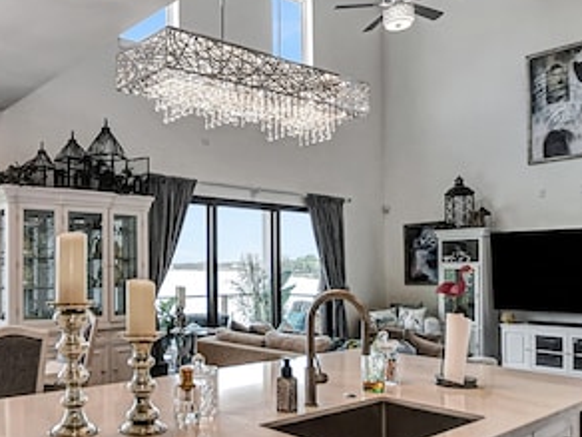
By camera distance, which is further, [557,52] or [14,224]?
[557,52]

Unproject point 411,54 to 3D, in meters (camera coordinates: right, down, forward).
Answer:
(1.68, -2.40, 9.55)

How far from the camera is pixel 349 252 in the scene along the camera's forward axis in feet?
29.1

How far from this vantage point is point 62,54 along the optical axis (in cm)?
382

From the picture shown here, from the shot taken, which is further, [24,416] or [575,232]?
[575,232]

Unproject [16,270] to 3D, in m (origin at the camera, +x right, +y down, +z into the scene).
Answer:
(-2.35, 0.44, 4.63)

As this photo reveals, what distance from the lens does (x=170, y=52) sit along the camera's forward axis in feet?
9.53

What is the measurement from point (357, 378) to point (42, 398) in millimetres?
1297

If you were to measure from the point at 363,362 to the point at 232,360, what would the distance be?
309cm

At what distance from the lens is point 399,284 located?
9.33 metres

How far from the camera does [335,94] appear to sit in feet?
12.5

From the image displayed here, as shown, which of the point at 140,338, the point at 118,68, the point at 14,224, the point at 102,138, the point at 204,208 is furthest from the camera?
the point at 204,208

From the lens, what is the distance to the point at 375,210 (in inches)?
372

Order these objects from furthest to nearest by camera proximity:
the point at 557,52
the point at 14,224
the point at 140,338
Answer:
the point at 557,52 → the point at 14,224 → the point at 140,338

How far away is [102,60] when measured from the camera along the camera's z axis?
603 centimetres

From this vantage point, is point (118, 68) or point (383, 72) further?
point (383, 72)

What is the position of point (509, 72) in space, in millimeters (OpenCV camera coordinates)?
(2752, -1877, 8717)

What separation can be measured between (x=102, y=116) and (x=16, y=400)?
181 inches

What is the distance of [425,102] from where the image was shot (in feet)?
30.7

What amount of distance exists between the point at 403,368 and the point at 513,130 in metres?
6.47

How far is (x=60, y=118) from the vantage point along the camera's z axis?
5.60 meters

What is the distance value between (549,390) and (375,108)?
7549 millimetres

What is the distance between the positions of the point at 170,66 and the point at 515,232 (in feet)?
21.3
